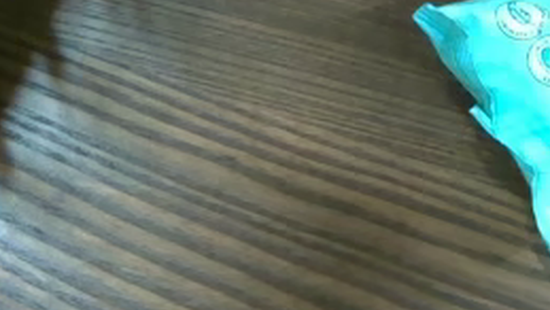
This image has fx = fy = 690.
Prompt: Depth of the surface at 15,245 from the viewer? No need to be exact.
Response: about 20 centimeters

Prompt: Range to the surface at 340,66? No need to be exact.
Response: about 22 centimeters

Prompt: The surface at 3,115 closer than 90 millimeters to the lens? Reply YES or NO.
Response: NO

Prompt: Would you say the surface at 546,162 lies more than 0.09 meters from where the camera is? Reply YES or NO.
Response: YES

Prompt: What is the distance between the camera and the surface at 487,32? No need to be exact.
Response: about 19 centimeters

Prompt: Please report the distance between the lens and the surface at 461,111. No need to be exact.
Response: about 22 centimeters

